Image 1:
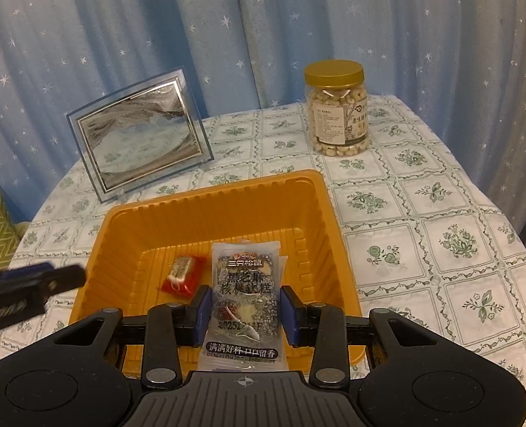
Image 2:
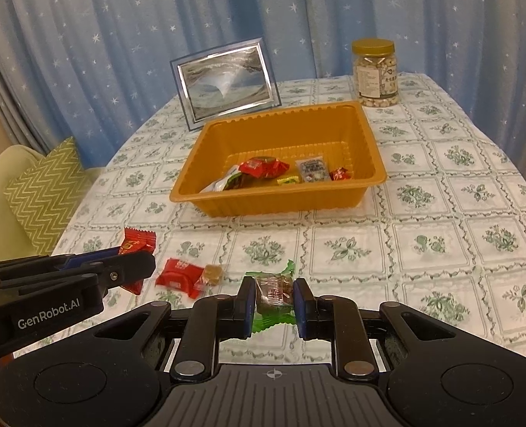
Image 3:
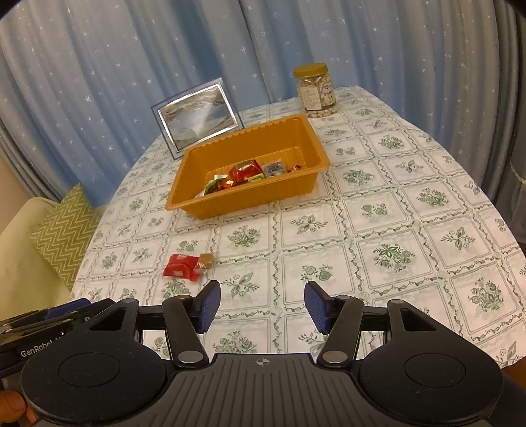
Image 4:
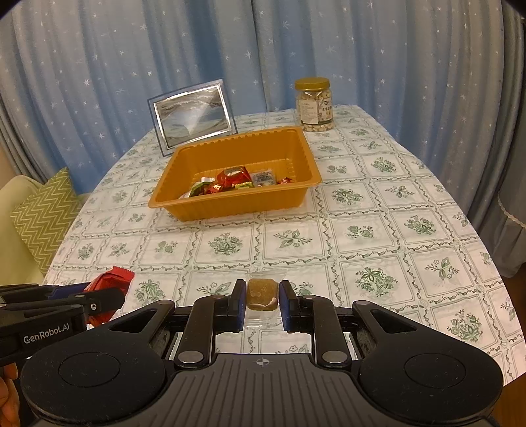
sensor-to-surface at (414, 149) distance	863 mm.
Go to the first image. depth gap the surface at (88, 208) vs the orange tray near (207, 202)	139 mm.
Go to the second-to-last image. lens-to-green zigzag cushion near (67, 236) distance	830 mm.
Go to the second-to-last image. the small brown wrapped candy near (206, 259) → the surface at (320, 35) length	804 mm.
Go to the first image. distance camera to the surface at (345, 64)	390 mm.
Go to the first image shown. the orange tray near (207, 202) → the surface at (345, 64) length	296 mm.
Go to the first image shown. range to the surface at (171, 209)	330 mm.
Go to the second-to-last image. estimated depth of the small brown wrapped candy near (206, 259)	342 mm.
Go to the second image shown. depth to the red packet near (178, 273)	314 mm.
